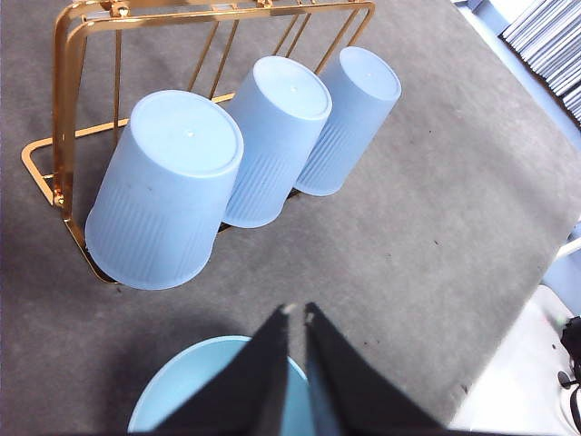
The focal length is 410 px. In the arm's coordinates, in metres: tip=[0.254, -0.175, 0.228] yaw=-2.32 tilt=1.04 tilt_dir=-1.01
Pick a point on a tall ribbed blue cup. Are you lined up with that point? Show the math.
Tall ribbed blue cup: at (364, 86)
Going straight down, the gripper lands at: (175, 428)
Error right in the image ≈ 0.073 m
Error up in the image ≈ 0.205 m
Image right, in the arm's axes = (cos(yaw), sin(yaw)) = (cos(-2.32), sin(-2.32)) = (-0.681, -0.732)
Image up, in the arm's axes = (-sin(yaw), cos(yaw)) = (0.732, -0.681)
Move = error right × image right + error up × image up = 0.073 × (-0.681, -0.732) + 0.205 × (0.732, -0.681) = (0.100, -0.193) m
New position = tip + move = (0.254, -0.175) + (0.100, -0.193) = (0.354, -0.368) m
Distance to move = √(0.100² + (-0.193)²) = 0.217 m
Lined up (within 0.02 m)? 0.217 ≥ 0.02, so no
